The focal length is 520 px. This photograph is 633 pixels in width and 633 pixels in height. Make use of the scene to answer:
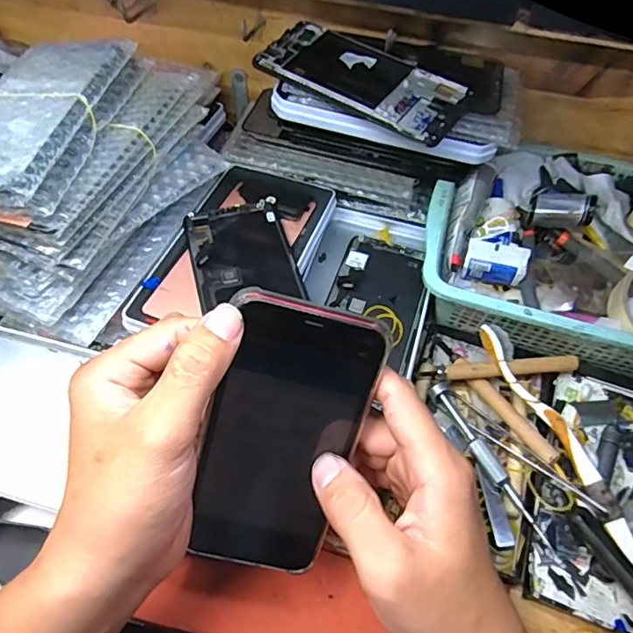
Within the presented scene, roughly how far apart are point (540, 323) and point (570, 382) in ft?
0.260

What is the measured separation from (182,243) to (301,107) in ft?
0.452

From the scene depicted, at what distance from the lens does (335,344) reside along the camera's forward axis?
0.245m

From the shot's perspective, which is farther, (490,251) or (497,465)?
(490,251)

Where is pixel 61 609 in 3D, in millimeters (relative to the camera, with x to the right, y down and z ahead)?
(-102, 117, 207)

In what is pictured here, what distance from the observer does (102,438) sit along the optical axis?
0.709 ft

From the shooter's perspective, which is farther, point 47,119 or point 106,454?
point 47,119

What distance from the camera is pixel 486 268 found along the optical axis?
0.413 meters

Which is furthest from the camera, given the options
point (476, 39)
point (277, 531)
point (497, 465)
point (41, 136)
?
point (476, 39)

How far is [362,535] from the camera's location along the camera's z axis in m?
0.225

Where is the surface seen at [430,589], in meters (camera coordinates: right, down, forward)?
(0.048, 0.114, 0.219)

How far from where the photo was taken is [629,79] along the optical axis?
1.324ft

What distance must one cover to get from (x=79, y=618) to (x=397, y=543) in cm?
13.4

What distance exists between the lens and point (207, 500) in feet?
0.877

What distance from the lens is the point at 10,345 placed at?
37.2 centimetres

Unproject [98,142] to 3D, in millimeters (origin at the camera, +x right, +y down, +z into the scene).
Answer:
(-143, -114, 343)

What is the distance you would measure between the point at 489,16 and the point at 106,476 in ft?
1.115

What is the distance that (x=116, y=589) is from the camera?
213mm

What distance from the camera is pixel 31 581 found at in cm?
21.1

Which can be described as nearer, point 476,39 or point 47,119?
point 47,119

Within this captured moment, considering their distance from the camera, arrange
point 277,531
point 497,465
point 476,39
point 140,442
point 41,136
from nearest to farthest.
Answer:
1. point 140,442
2. point 277,531
3. point 41,136
4. point 497,465
5. point 476,39

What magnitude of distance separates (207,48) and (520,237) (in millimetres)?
331

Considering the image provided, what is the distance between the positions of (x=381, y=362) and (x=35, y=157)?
0.227m
